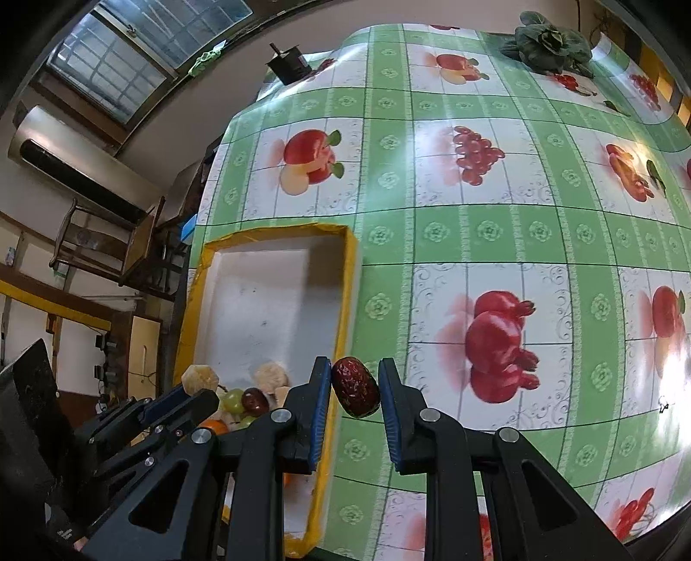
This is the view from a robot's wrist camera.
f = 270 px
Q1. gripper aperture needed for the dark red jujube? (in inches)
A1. 0.7 inches.

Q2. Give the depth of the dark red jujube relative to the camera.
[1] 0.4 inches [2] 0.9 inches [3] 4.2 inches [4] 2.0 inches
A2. 3

